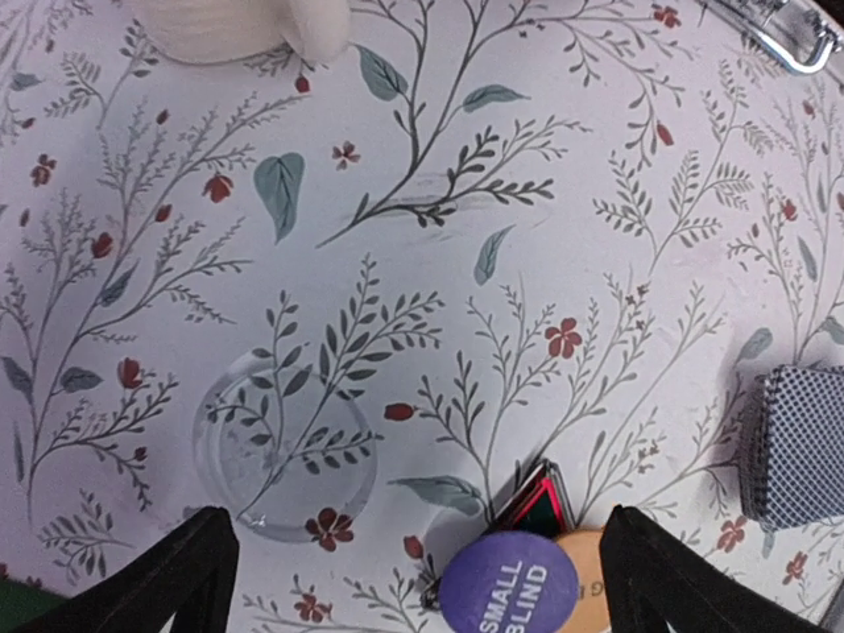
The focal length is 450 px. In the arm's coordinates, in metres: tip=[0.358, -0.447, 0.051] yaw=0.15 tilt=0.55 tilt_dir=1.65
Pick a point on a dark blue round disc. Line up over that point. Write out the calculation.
Dark blue round disc: at (511, 583)
Going straight down, the gripper lands at: (413, 480)
Gap right in the image ≈ 0.030 m
Gap up in the image ≈ -0.033 m
Image right, in the arm's axes = (cos(yaw), sin(yaw)) = (cos(0.15), sin(0.15)) = (0.989, 0.149)
Image up, in the arm's axes = (-sin(yaw), cos(yaw)) = (-0.149, 0.989)
Move = gap right × image right + gap up × image up = 0.030 × (0.989, 0.149) + (-0.033) × (-0.149, 0.989) = (0.035, -0.028) m
Target = tip + move = (0.358, -0.447) + (0.035, -0.028) = (0.393, -0.475) m
Distance to move = √(0.035² + (-0.028)²) = 0.045 m
Lined up before the move (within 0.02 m)? 0.045 ≥ 0.02, so no
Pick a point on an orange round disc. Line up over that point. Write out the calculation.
Orange round disc: at (575, 543)
Going straight down, the gripper lands at: (413, 480)
Gap right in the image ≈ 0.053 m
Gap up in the image ≈ -0.022 m
Image right, in the arm's axes = (cos(yaw), sin(yaw)) = (cos(0.15), sin(0.15)) = (0.989, 0.149)
Image up, in the arm's axes = (-sin(yaw), cos(yaw)) = (-0.149, 0.989)
Move = gap right × image right + gap up × image up = 0.053 × (0.989, 0.149) + (-0.022) × (-0.149, 0.989) = (0.056, -0.014) m
Target = tip + move = (0.358, -0.447) + (0.056, -0.014) = (0.414, -0.461) m
Distance to move = √(0.056² + (-0.014)²) = 0.058 m
Lined up before the move (within 0.02 m)? 0.058 ≥ 0.02, so no
